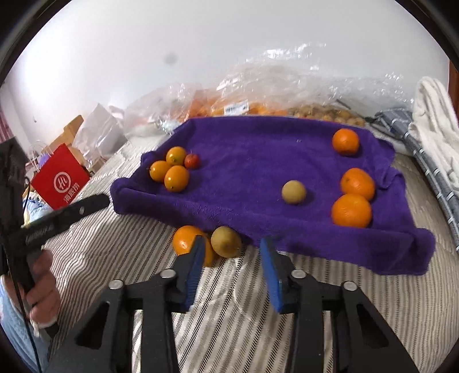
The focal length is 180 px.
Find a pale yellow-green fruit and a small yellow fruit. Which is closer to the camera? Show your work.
Pale yellow-green fruit: pixel (225, 241), depth ≈ 14.3 cm
Small yellow fruit: pixel (294, 190), depth ≈ 16.6 cm
Depths: 14.3 < 16.6
Closer: pale yellow-green fruit
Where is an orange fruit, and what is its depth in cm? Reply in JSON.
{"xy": [351, 210], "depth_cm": 13.0}
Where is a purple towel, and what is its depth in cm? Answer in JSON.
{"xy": [249, 155], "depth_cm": 25.3}
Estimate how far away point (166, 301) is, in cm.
6.0
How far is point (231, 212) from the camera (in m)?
0.144
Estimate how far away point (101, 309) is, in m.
0.048
